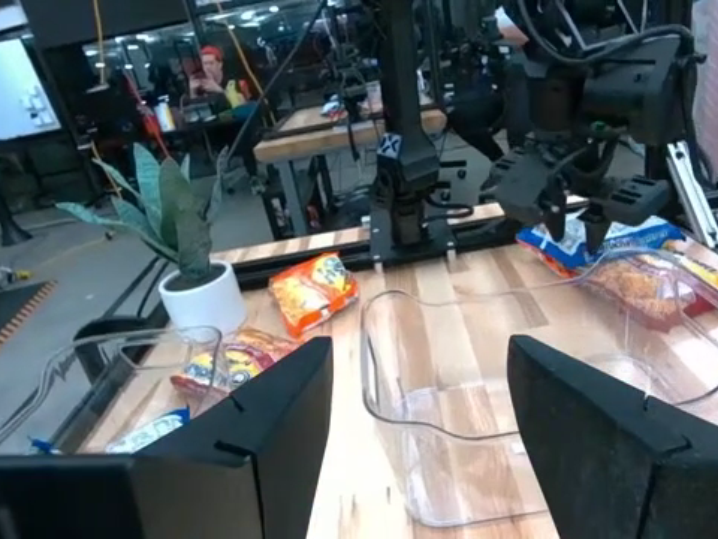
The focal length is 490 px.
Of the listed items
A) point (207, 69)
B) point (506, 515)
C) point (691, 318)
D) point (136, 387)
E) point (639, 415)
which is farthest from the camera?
point (207, 69)

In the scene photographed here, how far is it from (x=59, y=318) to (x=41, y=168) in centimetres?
277.3

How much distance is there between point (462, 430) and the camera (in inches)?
16.54

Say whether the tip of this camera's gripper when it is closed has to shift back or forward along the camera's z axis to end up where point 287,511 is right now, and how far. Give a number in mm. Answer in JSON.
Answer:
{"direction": "back", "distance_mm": 36}

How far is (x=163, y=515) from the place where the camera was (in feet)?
0.129

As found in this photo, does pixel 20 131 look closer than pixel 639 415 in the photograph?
No

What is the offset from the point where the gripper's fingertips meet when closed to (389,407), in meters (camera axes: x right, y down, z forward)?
(0.016, 0.114, 0.356)

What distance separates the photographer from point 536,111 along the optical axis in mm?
440

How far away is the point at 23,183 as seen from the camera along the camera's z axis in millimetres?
4882

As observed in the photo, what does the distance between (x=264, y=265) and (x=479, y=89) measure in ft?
6.393

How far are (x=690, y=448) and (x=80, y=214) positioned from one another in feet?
1.920

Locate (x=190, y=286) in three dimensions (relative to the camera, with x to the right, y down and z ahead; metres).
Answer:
(-0.225, 0.023, 0.655)

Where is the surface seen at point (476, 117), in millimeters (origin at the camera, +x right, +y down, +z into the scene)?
(591, -764, 2419)

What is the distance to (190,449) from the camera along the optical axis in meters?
0.060

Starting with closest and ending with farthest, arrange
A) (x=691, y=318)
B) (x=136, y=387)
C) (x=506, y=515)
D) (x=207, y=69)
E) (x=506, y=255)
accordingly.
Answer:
(x=506, y=515) → (x=691, y=318) → (x=136, y=387) → (x=506, y=255) → (x=207, y=69)

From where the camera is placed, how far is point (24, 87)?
453.7 cm

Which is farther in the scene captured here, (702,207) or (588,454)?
(702,207)

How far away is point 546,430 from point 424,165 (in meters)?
0.593

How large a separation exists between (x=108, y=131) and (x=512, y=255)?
473.5cm

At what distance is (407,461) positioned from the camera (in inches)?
15.77

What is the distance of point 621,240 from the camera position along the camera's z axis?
546 millimetres

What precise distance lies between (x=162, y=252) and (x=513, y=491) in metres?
0.489

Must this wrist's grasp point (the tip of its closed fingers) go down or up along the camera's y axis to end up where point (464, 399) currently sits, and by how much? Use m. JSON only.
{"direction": "down", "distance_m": 0.103}

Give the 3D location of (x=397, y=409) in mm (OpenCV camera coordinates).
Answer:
(37, 134, 462)

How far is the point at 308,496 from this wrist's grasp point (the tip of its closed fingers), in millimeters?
38

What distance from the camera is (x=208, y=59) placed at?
13.875ft

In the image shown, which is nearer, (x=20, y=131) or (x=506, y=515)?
(x=506, y=515)
